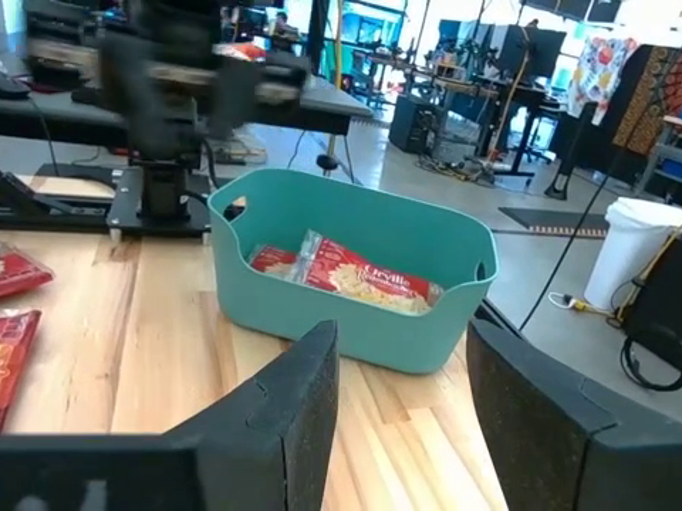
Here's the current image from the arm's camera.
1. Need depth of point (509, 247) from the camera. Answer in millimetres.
2965
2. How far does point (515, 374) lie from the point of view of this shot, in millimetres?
75
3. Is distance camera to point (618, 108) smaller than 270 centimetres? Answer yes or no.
no
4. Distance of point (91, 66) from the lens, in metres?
0.310
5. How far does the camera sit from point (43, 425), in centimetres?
32.4
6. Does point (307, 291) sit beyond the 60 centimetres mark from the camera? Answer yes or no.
no
